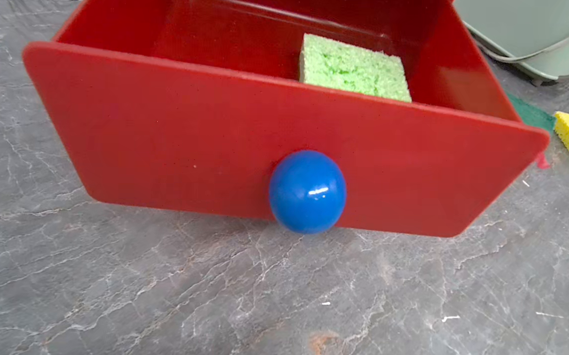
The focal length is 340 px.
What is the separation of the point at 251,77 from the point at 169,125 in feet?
0.113

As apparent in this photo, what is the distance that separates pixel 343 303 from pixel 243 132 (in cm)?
14.3

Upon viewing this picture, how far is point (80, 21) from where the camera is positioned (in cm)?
13.2

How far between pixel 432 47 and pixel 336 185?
0.144 metres

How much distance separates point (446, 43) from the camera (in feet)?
0.652

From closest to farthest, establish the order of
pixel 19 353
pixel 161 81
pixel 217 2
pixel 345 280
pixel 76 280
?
pixel 161 81
pixel 19 353
pixel 76 280
pixel 345 280
pixel 217 2

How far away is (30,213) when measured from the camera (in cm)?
22.6

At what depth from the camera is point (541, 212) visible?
0.318 meters

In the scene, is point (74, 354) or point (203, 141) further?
point (74, 354)

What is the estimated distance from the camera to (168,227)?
0.773 ft

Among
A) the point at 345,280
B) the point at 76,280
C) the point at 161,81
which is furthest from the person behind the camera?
the point at 345,280

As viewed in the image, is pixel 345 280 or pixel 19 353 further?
pixel 345 280

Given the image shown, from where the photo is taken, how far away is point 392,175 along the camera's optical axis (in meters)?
0.136

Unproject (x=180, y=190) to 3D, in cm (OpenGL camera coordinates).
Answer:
(-4.3, -0.6, -14.6)

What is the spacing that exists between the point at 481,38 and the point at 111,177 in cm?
61.0

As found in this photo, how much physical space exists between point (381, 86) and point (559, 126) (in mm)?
369

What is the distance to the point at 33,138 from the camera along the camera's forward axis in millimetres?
269

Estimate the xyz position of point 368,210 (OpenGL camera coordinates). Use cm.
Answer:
(3.9, -1.4, -15.0)

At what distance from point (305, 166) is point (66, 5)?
410 millimetres

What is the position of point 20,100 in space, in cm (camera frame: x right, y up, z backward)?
(-21.1, 5.6, -29.2)

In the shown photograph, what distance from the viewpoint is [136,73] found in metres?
0.111

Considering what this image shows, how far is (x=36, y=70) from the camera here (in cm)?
11.0

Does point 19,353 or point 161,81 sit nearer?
point 161,81
